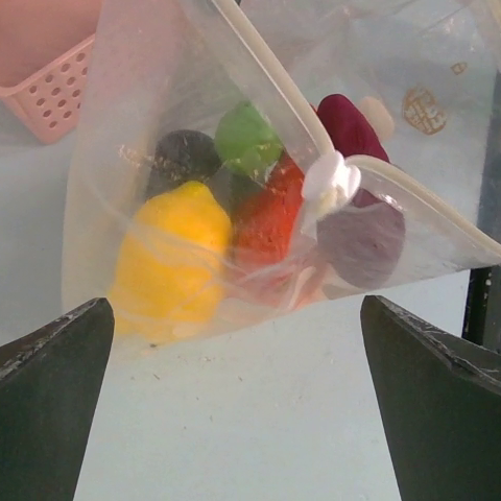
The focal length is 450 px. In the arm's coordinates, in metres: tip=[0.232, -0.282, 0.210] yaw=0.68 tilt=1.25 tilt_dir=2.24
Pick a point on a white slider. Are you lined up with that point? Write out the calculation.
White slider: pixel (329, 180)
Where the gripper would land if lowered vertically: (234, 375)
Offset right in the picture ≈ 0.025 m
Offset up in the picture ≈ 0.025 m
Picture right, in the arm's axes = (cos(yaw), sin(yaw)) = (cos(0.68), sin(0.68)) = (0.778, 0.629)
Picture up, in the arm's axes = (-sin(yaw), cos(yaw)) = (-0.629, 0.778)
Move = offset right × picture right + offset up × picture up = 0.025 × (0.778, 0.629) + 0.025 × (-0.629, 0.778) = (0.004, 0.035) m
Goal = tip + move = (0.232, -0.282) + (0.004, 0.035) = (0.236, -0.247) m
Length of the move = √(0.004² + 0.035²) = 0.035 m
Lined up (within 0.02 m)? 0.035 ≥ 0.02, so no
